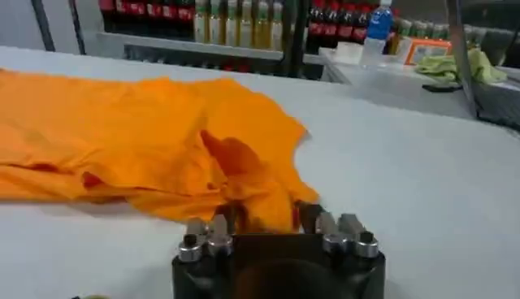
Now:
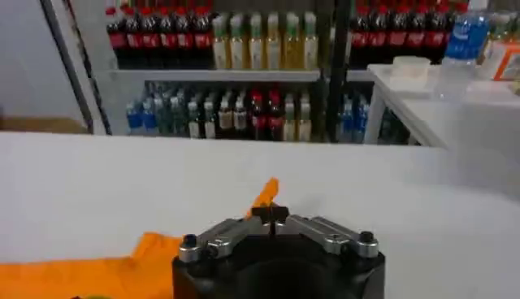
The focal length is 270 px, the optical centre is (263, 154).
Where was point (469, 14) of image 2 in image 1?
[381, 7]
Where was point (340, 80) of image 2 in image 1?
[298, 58]
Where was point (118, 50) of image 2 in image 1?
[105, 13]
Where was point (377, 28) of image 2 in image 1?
[330, 21]
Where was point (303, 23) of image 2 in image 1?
[271, 10]
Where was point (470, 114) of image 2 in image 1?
[378, 76]
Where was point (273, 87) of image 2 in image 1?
[243, 63]
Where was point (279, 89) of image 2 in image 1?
[249, 66]
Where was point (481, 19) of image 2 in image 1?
[387, 12]
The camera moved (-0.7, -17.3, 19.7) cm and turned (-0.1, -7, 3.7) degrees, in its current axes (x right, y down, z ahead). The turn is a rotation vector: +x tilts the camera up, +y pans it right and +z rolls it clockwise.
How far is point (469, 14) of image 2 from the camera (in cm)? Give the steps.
In image 1: (381, 7)
Lens distortion: small
With the camera's turn undone = (381, 7) rotated by (0.1, 7, -3.7) degrees = (412, -12)
Parallax in x = 412 - 469 = -57 px
Pixels from centre = 412 - 263 = 149 px
Depth = (focal length · move right - pixels from centre · move ahead) / parallax = (270 · (-0.7) - 149 · 19.7) / (-57) = (-189 - 2935.3) / (-57) = -3124.3 / (-57) = 54.8 cm
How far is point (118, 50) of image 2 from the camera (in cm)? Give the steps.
In image 1: (105, 13)
Lens distortion: small
With the camera's turn undone = (105, 13) rotated by (0.1, 7, -3.7) degrees = (138, 30)
Parallax in x = 138 - 118 = 20 px
Pixels from centre = 138 - 263 = -125 px
Depth = (focal length · move right - pixels from centre · move ahead) / parallax = (270 · (-0.7) - (-125) · 19.7) / 20 = (-189 - (-2462.5)) / 20 = 2273.5 / 20 = 113.7 cm
